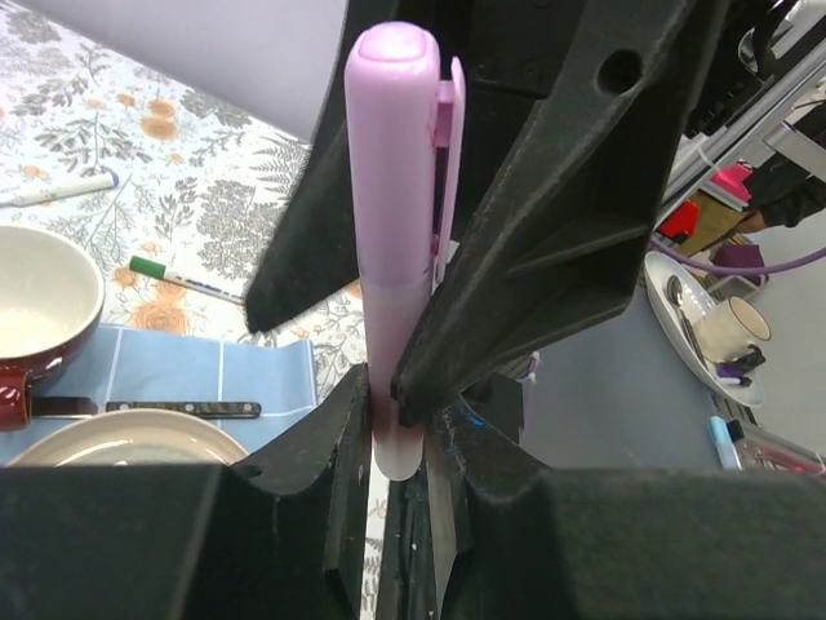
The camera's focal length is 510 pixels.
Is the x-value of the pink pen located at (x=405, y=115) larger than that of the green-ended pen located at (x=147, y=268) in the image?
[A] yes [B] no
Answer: A
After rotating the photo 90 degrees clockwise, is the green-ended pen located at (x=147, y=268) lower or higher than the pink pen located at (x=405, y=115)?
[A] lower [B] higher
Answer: B
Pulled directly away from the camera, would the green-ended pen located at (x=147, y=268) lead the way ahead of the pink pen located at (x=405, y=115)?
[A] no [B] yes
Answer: B
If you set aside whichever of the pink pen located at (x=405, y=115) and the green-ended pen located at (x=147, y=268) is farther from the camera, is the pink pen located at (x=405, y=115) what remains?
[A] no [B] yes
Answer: B
